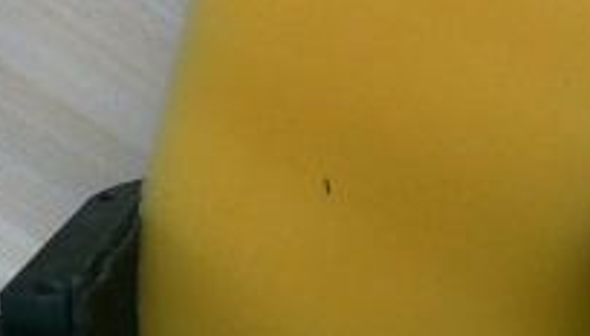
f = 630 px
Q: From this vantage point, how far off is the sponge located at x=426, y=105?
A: Approx. 8.7cm
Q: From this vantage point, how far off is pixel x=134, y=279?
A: Approx. 8.7cm
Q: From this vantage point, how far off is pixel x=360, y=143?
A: Approx. 8.7cm
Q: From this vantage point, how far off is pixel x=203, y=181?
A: Approx. 8.8cm
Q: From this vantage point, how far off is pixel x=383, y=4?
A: Approx. 8.7cm
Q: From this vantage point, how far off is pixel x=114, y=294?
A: Approx. 7.9cm
